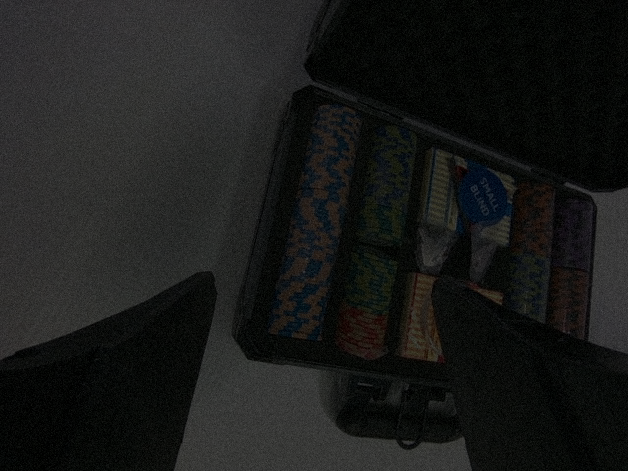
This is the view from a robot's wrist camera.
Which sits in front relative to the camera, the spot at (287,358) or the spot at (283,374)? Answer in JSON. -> {"result": "spot at (287,358)"}
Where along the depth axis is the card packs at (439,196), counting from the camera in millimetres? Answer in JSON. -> {"result_mm": 316}
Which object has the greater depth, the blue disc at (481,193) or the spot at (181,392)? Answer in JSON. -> {"result": "blue disc at (481,193)"}
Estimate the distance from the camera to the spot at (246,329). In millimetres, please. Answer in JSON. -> {"result_mm": 262}
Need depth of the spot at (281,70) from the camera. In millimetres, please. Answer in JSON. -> {"result_mm": 342}
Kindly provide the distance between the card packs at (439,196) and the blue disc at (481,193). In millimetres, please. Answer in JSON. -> {"result_mm": 34}
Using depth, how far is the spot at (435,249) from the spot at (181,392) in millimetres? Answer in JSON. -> {"result_mm": 239}
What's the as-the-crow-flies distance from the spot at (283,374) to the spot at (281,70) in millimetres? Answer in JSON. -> {"result_mm": 264}
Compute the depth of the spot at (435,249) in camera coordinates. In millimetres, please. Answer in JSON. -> {"result_mm": 309}
